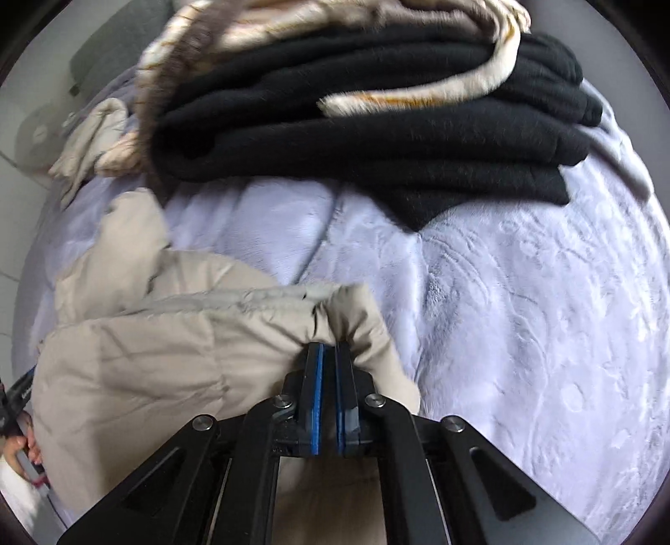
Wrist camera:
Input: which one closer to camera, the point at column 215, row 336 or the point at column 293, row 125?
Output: The point at column 215, row 336
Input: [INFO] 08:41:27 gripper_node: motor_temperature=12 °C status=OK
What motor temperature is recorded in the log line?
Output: 12 °C
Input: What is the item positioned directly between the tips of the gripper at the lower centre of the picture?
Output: A beige fabric garment
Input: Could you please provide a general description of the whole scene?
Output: A black gripper with blue-edged fingers reaches towards a beige garment lying on a pale lavender quilted surface. Behind the garment rests a folded stack of black fabric with a cream patterned strip of cloth draped over it. Part of a person's hand holding a dark device is visible at the lower left edge.
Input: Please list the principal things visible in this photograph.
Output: Beige garment, folded black fabric, patterned cloth strip, pale lavender quilted cover, black gripper, part of a hand
